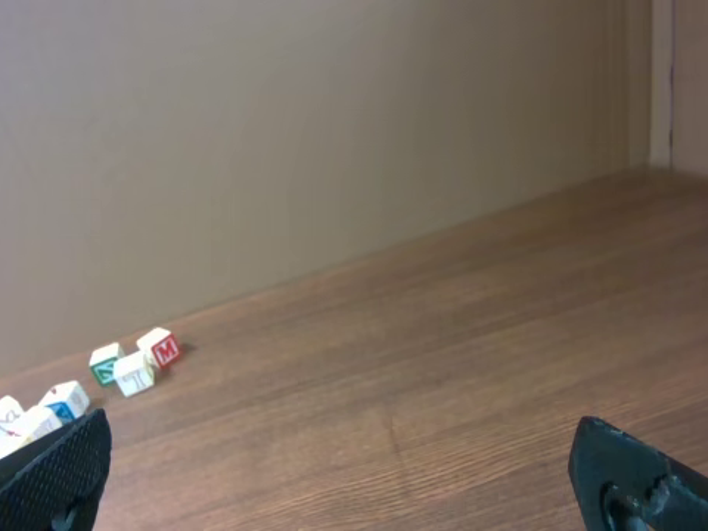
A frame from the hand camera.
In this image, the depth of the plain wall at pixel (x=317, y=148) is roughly 58.5 cm.
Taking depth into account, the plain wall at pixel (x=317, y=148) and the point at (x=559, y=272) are 30.9 cm apart.
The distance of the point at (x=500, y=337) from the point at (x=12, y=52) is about 56.4 cm.
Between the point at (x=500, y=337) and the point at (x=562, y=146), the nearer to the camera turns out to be the point at (x=500, y=337).
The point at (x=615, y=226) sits 54.8 cm from the camera.
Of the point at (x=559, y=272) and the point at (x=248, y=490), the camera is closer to the point at (x=248, y=490).
